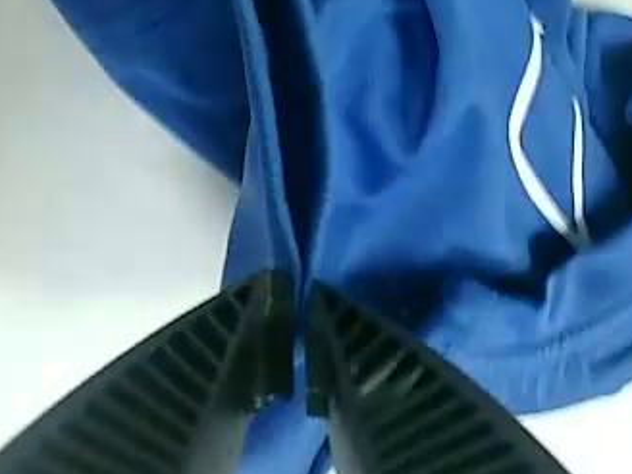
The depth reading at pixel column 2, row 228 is 9 inches.
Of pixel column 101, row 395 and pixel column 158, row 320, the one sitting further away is pixel column 158, row 320.
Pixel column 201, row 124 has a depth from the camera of 9 inches.
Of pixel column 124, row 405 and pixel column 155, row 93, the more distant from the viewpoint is pixel column 155, row 93.
